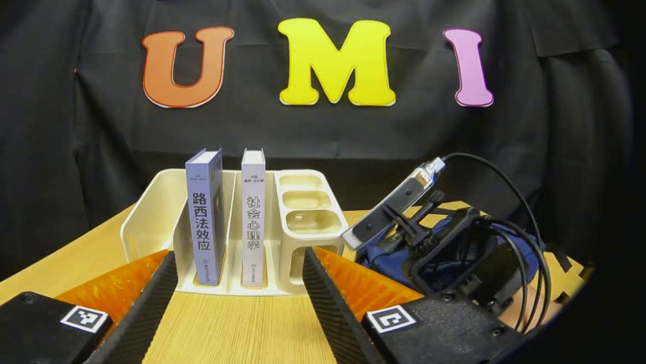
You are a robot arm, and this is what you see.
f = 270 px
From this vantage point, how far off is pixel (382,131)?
74.4 centimetres
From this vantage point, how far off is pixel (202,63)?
61.5 centimetres
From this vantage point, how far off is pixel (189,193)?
31.0 centimetres
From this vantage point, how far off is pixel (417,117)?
73.4 centimetres
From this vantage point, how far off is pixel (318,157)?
72.9 centimetres
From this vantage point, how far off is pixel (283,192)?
45.8 centimetres
